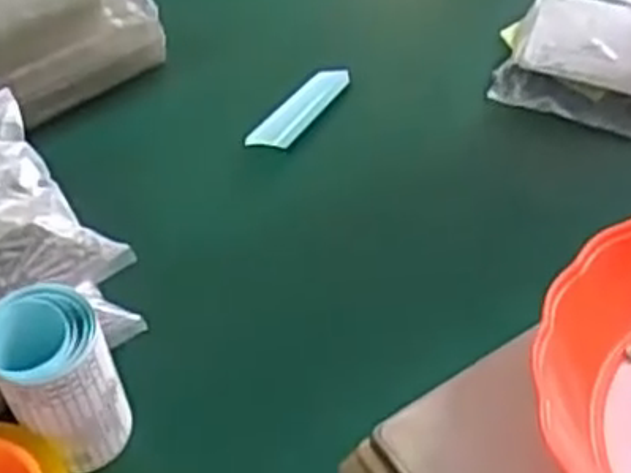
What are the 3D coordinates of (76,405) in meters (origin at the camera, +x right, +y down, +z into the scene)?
(-0.128, 0.091, 0.551)

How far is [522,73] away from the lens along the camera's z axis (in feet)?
2.571

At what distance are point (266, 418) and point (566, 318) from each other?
8.49 inches

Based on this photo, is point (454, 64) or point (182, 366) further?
point (454, 64)

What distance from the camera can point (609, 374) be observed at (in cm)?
48.1

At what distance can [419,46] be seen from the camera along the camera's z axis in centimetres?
82.0

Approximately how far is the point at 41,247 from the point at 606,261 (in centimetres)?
31.7

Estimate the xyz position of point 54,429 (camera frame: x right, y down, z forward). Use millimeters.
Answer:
(-141, 104, 553)

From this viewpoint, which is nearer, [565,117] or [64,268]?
[64,268]

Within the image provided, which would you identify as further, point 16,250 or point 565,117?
point 565,117

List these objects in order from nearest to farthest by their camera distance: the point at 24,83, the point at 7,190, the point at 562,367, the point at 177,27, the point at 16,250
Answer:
the point at 562,367 < the point at 16,250 < the point at 7,190 < the point at 24,83 < the point at 177,27

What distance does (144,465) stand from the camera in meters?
0.602

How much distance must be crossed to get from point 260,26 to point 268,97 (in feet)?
0.291

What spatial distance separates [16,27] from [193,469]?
0.353 m

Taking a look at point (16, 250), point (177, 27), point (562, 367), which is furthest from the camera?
point (177, 27)

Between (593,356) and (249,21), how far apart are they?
0.475 meters

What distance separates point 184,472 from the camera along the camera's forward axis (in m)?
0.598

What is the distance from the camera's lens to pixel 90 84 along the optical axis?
0.787m

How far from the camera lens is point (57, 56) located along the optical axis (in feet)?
2.508

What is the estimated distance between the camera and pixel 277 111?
0.769 meters

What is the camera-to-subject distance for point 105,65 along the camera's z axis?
78.9 centimetres

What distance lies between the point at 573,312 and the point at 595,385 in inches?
1.38

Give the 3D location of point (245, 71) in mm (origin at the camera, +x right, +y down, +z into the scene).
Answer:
(-55, -129, 806)
